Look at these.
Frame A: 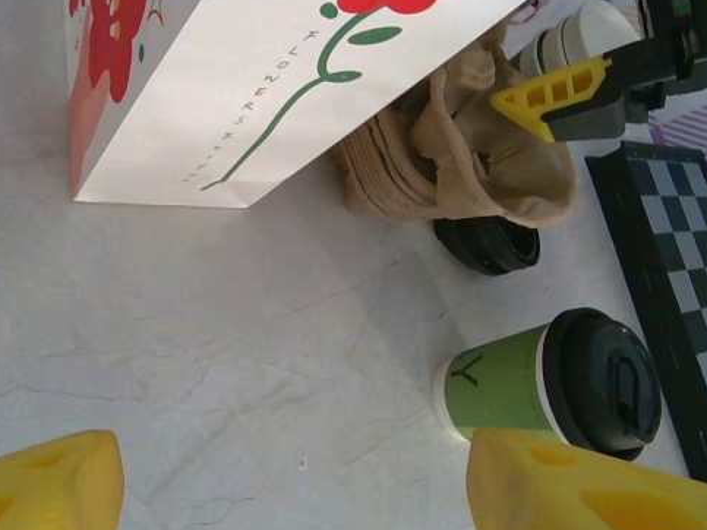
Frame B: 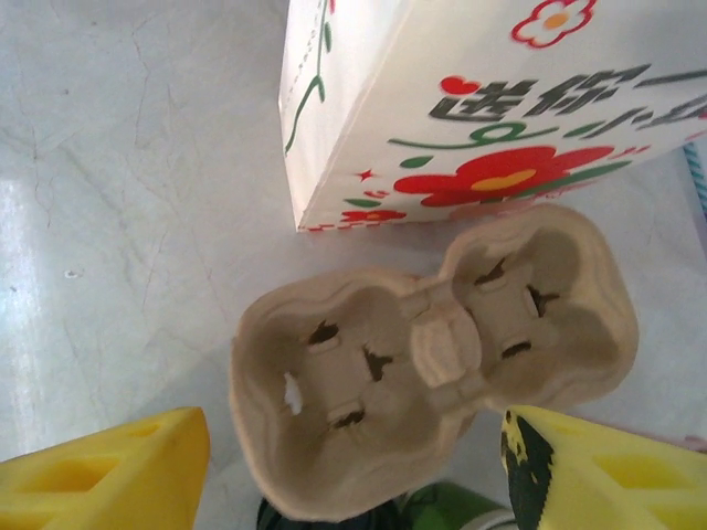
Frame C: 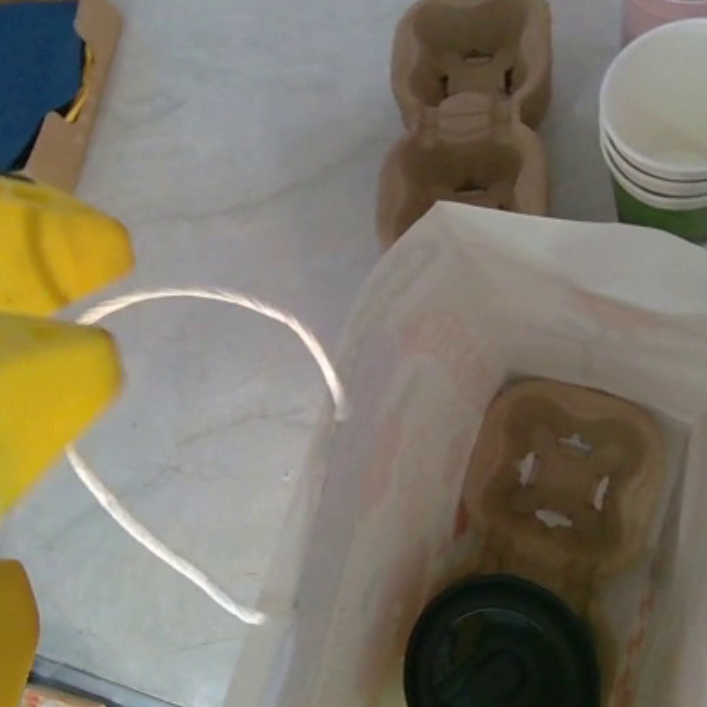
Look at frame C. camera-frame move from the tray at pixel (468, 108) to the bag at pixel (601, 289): 2 cm right, 13 cm down and 21 cm back
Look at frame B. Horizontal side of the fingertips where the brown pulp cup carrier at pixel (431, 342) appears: right
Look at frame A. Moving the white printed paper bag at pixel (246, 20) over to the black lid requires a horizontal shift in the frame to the right.
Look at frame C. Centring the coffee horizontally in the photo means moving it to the left.
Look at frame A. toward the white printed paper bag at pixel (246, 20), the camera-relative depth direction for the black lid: closer
